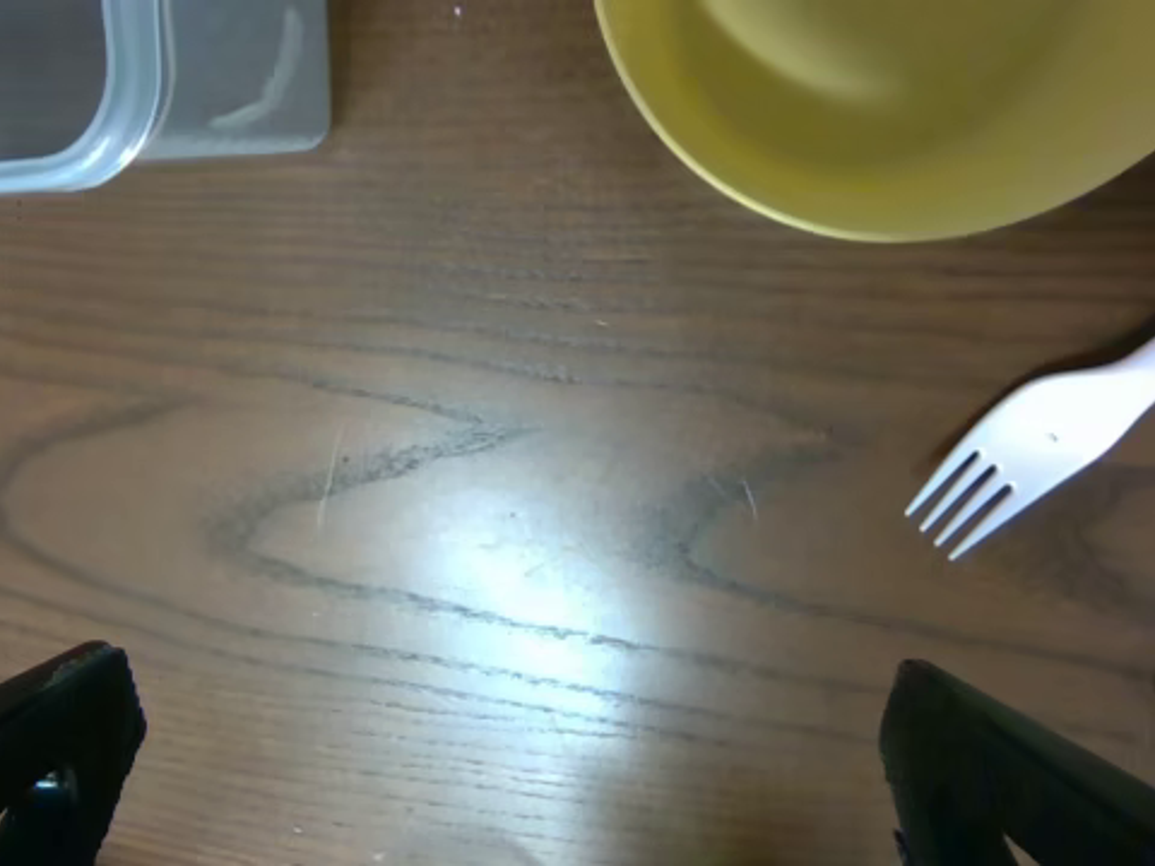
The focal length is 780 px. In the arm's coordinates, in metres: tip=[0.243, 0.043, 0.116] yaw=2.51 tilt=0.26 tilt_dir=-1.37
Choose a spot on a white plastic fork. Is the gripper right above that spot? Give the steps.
White plastic fork: pixel (1047, 431)
Going straight down, the gripper lands at: (589, 437)
Offset right in the image ≈ 0.112 m
Offset up in the image ≈ 0.010 m
Image right, in the arm's axes = (cos(yaw), sin(yaw)) = (cos(2.51), sin(2.51)) = (-0.807, 0.590)
Image up, in the arm's axes = (-sin(yaw), cos(yaw)) = (-0.590, -0.807)
Move = offset right × image right + offset up × image up = 0.112 × (-0.807, 0.590) + 0.010 × (-0.590, -0.807) = (-0.096, 0.058) m
Target = tip + move = (0.243, 0.043) + (-0.096, 0.058) = (0.147, 0.101) m
Distance to move = √((-0.096)² + 0.058²) = 0.112 m
Lined up (within 0.02 m)? 0.112 ≥ 0.02, so no
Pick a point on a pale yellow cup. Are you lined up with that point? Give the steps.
Pale yellow cup: pixel (886, 119)
Going straight down, the gripper lands at: (589, 437)
Offset right in the image ≈ 0.066 m
Offset up in the image ≈ 0.082 m
Image right, in the arm's axes = (cos(yaw), sin(yaw)) = (cos(2.51), sin(2.51)) = (-0.807, 0.590)
Image up, in the arm's axes = (-sin(yaw), cos(yaw)) = (-0.590, -0.807)
Move = offset right × image right + offset up × image up = 0.066 × (-0.807, 0.590) + 0.082 × (-0.590, -0.807) = (-0.102, -0.027) m
Target = tip + move = (0.243, 0.043) + (-0.102, -0.027) = (0.141, 0.016) m
Distance to move = √((-0.102)² + (-0.027)²) = 0.106 m
Lined up (within 0.02 m)? 0.106 ≥ 0.02, so no
